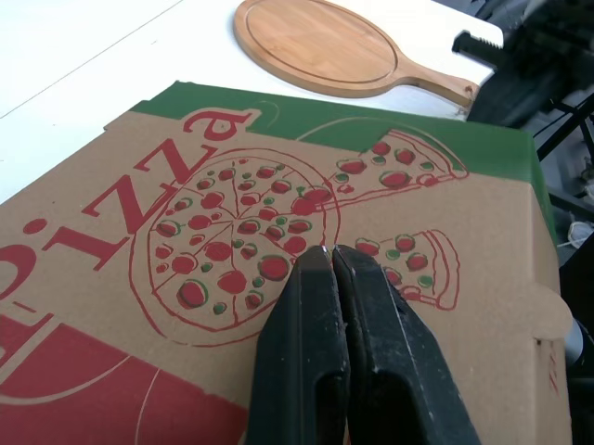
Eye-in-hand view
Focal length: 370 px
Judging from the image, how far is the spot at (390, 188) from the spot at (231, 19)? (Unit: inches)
14.3in
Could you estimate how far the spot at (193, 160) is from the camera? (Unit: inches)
6.6in
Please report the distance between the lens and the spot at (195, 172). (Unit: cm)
16.1cm
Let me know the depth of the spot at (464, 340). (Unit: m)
0.094m
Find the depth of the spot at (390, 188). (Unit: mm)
137mm
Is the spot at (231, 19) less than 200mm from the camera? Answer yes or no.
no
